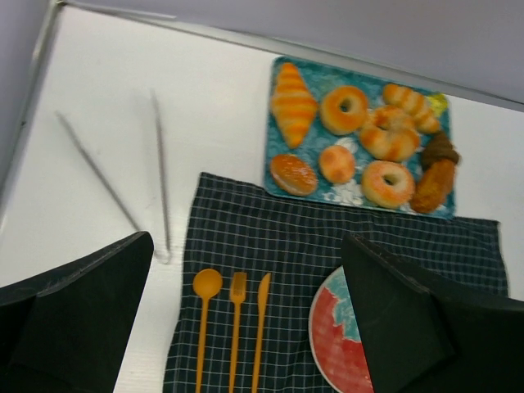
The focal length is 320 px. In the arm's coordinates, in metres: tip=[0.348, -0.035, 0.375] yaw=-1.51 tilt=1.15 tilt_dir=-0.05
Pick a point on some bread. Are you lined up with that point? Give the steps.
Bread: pixel (336, 164)
Where the gripper would land if lowered vertically: (198, 270)
Error right in the image ~ 0.215 m
Error up in the image ~ 0.175 m
Image right, in the arm's axes = (cos(yaw), sin(yaw)) = (cos(-1.51), sin(-1.51)) = (0.061, -0.998)
Image up, in the arm's axes = (-sin(yaw), cos(yaw)) = (0.998, 0.061)
Move = error right * image right + error up * image up = 0.215 * (0.061, -0.998) + 0.175 * (0.998, 0.061) = (0.188, -0.204) m
New position = tip + move = (0.348, -0.035) + (0.188, -0.204) = (0.536, -0.239) m
Length of the move = sqrt(0.188**2 + (-0.204)**2) = 0.277 m
Lined up (within 0.02 m)? 0.277 >= 0.02, so no
